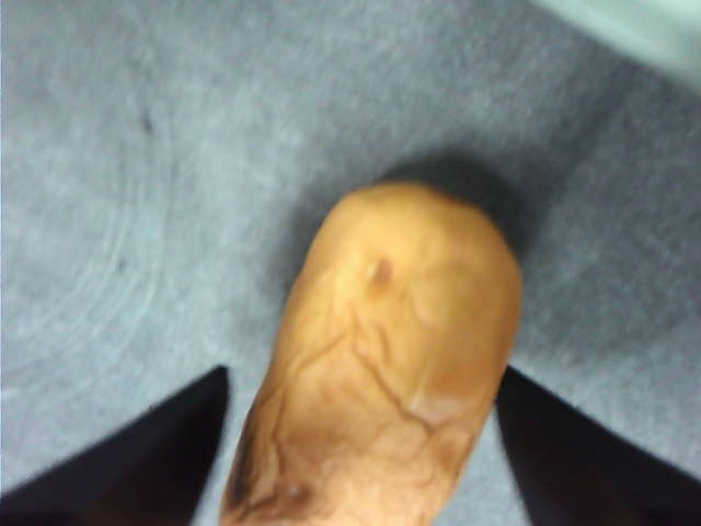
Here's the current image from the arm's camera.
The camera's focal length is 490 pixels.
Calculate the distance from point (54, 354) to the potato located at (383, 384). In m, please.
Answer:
around 0.116 m
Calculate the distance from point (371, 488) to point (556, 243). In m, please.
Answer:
around 0.075 m
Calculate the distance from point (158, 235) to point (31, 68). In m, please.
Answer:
around 0.056 m
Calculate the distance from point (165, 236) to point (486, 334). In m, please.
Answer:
around 0.094 m
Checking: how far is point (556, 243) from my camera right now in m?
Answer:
around 0.127 m
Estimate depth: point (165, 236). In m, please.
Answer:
around 0.141 m
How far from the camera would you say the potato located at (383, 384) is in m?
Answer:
around 0.096 m
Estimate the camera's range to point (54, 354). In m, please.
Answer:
around 0.155 m
